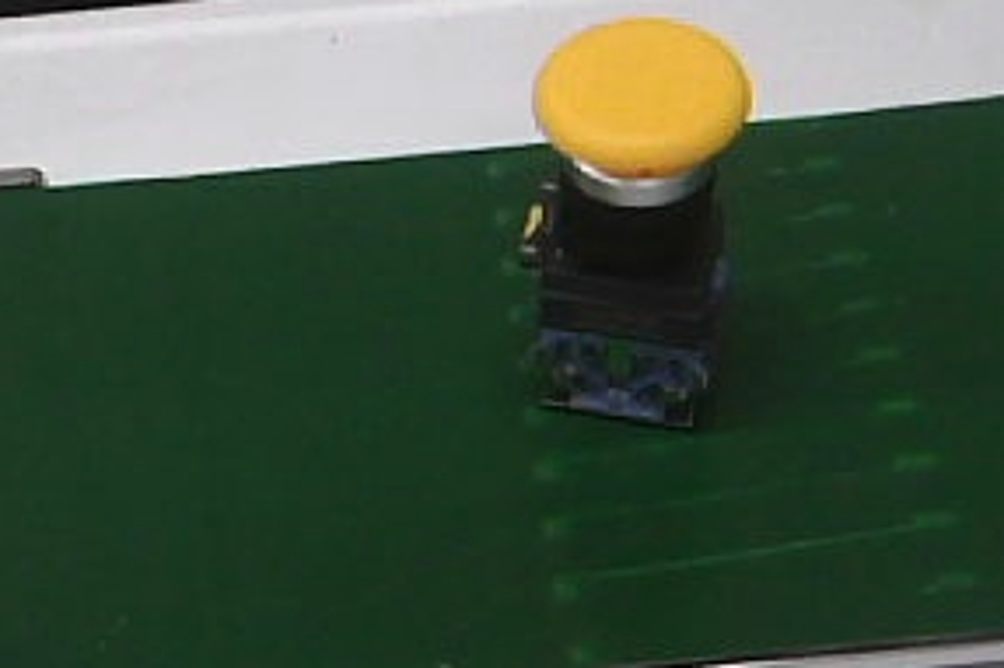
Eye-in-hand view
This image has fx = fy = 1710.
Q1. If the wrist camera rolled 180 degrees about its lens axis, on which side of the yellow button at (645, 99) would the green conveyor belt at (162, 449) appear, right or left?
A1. Right

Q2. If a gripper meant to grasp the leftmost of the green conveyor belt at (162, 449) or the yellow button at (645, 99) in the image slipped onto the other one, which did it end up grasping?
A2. The yellow button

